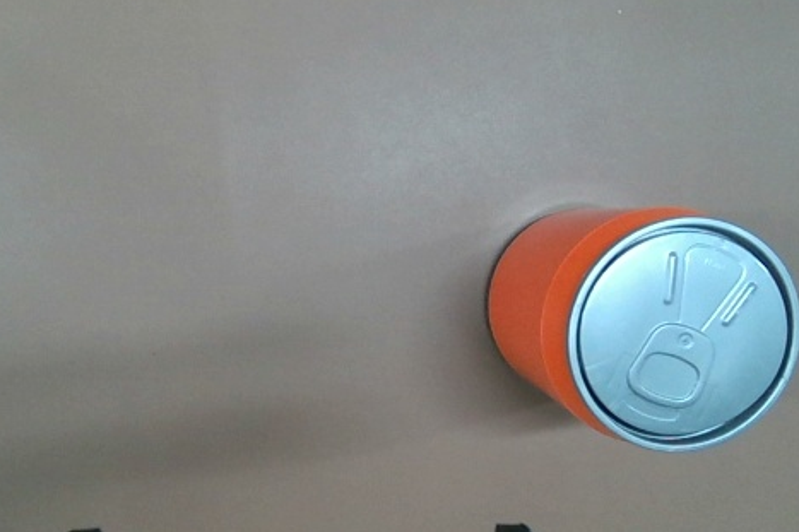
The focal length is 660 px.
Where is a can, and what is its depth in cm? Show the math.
Position in the image: (654, 317)
Opposite edges: (605, 433), (680, 210)
Size in pixels = √((680 − 605)² + (433 − 210)²) = 235 px
True size ≈ 16.3 cm
Distance from the camera = focal length × true size ÷ size in pixels = 660 × 16.3 ÷ 235 = 45.8 cm
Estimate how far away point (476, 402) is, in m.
0.668
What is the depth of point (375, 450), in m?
0.673
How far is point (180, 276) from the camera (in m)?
0.648
